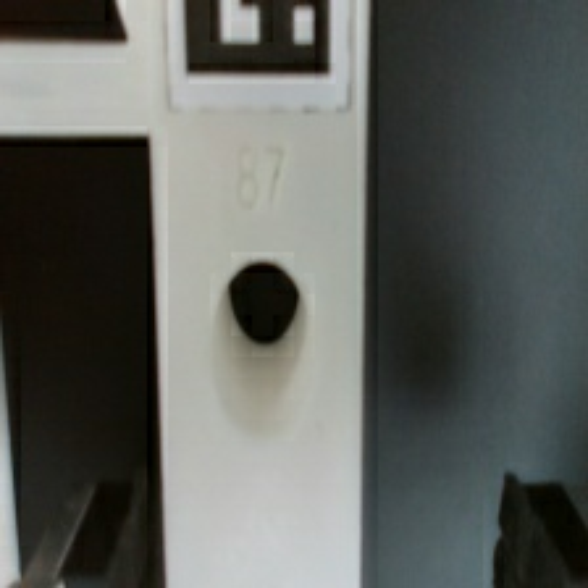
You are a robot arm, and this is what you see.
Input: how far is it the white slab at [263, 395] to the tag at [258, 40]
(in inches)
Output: around 1.3 in
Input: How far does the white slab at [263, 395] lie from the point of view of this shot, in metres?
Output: around 0.071 m
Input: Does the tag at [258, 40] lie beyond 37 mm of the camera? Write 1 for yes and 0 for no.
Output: 1
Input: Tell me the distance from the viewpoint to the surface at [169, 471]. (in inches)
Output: around 2.4 in
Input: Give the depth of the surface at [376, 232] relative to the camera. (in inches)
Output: around 3.6 in
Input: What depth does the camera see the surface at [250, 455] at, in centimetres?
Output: around 6.3 cm
